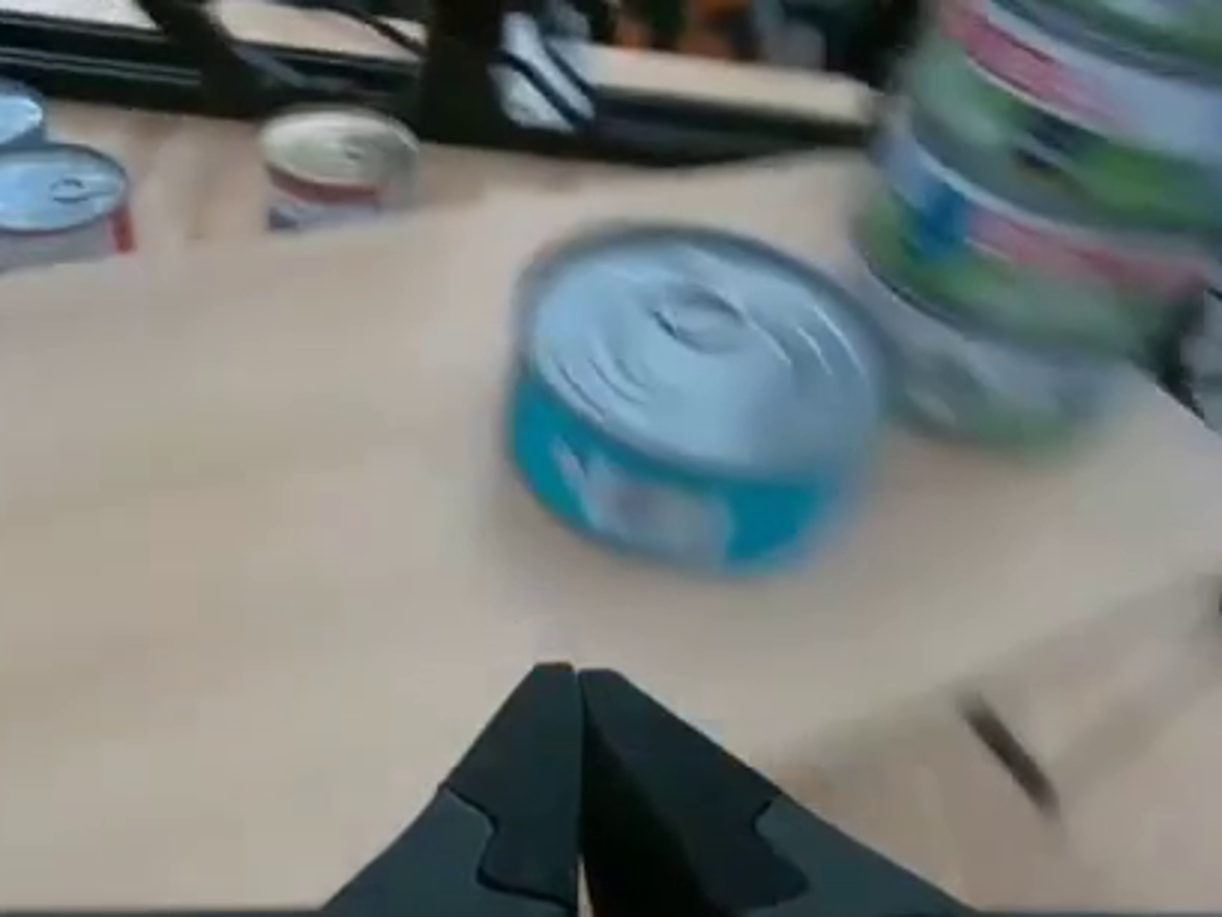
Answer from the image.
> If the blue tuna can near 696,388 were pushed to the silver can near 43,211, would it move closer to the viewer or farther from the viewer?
farther
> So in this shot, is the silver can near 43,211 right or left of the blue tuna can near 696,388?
left
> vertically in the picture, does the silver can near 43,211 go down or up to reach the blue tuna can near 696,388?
down
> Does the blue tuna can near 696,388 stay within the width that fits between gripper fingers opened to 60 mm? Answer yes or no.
no
